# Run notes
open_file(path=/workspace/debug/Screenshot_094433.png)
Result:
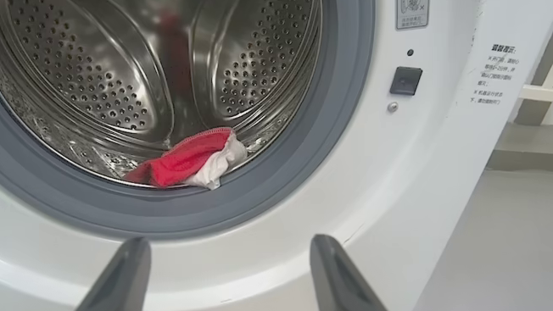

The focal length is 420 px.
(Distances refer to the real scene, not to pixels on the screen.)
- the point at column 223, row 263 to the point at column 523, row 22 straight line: 13.0 in
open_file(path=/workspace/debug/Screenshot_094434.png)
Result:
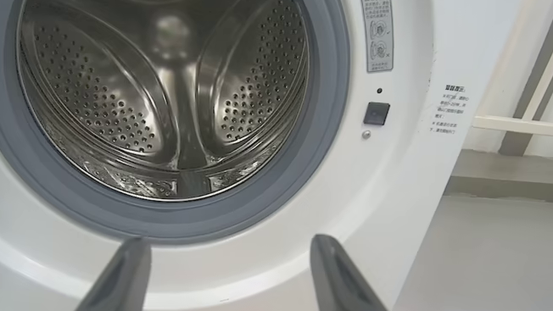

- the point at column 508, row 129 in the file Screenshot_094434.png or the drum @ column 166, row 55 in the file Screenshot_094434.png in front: The drum @ column 166, row 55 in the file Screenshot_094434.png
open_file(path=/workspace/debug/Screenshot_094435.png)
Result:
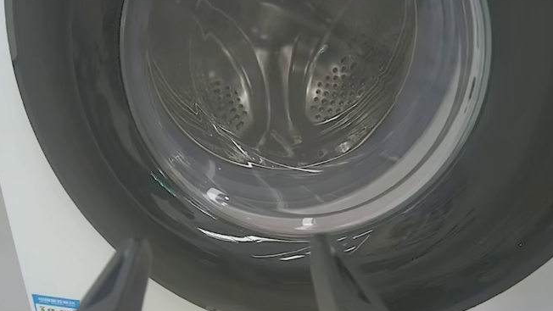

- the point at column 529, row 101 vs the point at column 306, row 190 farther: The point at column 306, row 190
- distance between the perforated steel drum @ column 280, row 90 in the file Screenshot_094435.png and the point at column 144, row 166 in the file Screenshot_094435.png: 6.7 in
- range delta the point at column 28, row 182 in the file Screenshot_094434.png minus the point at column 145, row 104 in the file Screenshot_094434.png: -14.5 in
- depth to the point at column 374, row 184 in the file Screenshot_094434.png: 18.4 in
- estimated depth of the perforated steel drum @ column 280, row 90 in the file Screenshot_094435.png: 18.3 in
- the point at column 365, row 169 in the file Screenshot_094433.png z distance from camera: 15.7 in
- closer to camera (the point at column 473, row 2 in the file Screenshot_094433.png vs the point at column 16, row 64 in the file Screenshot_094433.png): The point at column 473, row 2 in the file Screenshot_094433.png
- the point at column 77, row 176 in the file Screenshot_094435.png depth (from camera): 16.4 in
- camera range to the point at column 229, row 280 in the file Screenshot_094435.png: 18.1 in
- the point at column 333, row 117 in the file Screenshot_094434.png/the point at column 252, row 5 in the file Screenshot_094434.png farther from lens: The point at column 252, row 5 in the file Screenshot_094434.png
